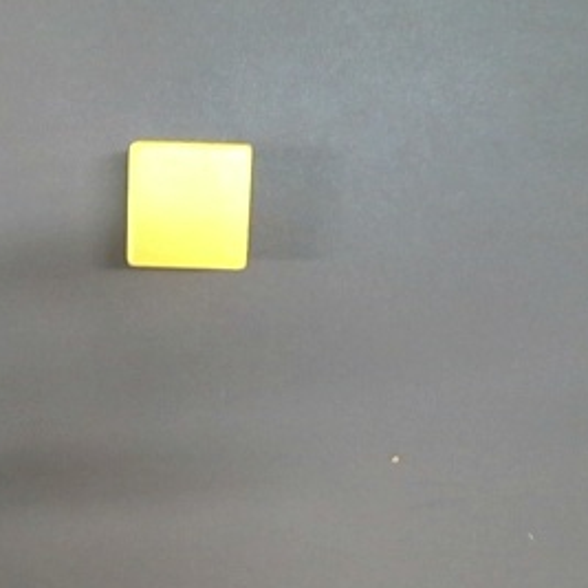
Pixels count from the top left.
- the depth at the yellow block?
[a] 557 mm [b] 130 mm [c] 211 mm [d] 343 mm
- d
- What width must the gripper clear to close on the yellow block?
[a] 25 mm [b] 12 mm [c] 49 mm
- c
